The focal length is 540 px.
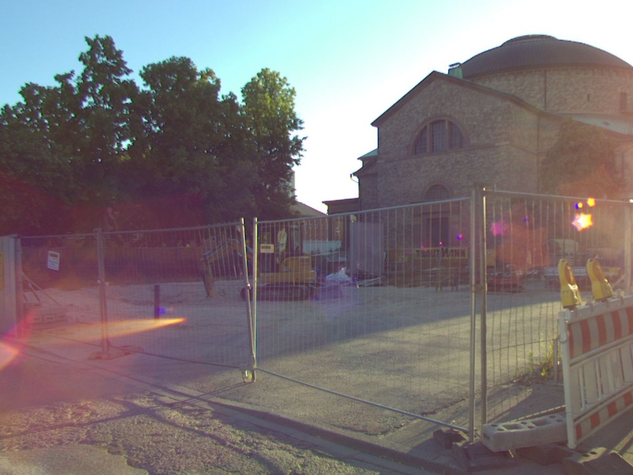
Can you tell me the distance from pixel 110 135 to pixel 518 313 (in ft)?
93.1

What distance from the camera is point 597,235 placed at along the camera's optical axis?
117ft

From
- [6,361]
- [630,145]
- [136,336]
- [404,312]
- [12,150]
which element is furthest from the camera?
[630,145]

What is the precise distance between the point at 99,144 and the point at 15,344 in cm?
2585

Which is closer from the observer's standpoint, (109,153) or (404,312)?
(404,312)

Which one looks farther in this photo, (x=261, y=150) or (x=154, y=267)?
(x=261, y=150)

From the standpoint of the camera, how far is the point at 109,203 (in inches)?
1625

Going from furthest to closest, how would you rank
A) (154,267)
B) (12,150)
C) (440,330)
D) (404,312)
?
(154,267), (12,150), (404,312), (440,330)

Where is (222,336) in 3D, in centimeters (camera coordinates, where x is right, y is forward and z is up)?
(-170, 1005, -176)

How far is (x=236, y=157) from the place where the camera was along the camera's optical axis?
2104 inches

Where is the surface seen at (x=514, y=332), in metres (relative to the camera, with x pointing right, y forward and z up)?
(3.55, 9.30, -1.66)

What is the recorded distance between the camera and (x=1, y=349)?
1008 cm

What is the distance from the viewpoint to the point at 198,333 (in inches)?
419

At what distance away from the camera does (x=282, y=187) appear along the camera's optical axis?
6474 centimetres

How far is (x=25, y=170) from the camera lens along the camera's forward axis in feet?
91.3

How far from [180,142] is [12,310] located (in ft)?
97.3

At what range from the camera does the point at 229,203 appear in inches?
1498

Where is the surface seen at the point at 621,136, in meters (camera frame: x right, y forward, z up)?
(28.12, 47.21, 9.04)

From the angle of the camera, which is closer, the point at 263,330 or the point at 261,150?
the point at 263,330

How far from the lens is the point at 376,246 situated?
3332 cm

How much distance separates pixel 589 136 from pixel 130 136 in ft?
102

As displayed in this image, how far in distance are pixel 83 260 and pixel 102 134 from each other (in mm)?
7619

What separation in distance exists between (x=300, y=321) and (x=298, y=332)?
199cm
